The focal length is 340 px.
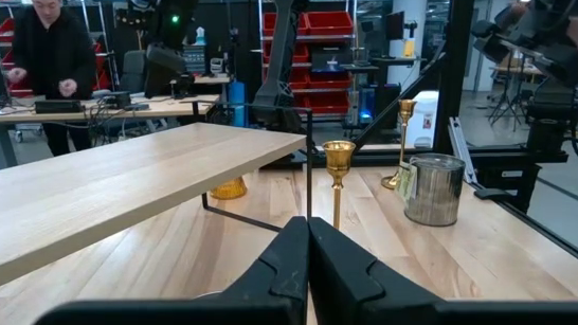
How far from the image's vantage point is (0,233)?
0.201 m

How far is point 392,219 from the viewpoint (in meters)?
0.529

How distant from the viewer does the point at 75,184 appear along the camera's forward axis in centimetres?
27.9

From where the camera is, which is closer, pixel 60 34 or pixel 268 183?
pixel 268 183

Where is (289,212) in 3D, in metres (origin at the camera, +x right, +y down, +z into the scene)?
(0.000, 0.081, 0.556)

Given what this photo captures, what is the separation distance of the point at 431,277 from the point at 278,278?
380mm

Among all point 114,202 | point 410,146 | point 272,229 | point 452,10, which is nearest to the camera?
point 114,202

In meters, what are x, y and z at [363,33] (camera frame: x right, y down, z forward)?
(0.767, -1.331, 3.613)

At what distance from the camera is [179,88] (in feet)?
8.672

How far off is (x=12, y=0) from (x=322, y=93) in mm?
3191

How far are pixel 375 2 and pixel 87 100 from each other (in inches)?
115.39

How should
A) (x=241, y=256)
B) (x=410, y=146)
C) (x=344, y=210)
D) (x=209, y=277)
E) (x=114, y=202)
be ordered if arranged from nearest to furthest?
(x=114, y=202), (x=209, y=277), (x=241, y=256), (x=344, y=210), (x=410, y=146)

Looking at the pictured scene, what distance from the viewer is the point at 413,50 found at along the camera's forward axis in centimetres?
354.2

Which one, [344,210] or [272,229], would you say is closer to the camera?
[272,229]

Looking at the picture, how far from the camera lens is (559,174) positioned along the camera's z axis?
2.993 metres

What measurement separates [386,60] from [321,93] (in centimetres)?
77.0

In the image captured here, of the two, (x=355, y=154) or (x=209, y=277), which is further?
(x=355, y=154)

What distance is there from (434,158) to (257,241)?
30.6 centimetres

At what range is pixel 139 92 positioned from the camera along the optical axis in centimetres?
263.7

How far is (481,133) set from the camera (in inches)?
138.68

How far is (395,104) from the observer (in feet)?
2.390

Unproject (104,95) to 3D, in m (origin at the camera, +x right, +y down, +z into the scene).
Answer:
(-1.151, -0.415, 2.101)

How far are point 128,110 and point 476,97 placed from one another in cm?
403.3
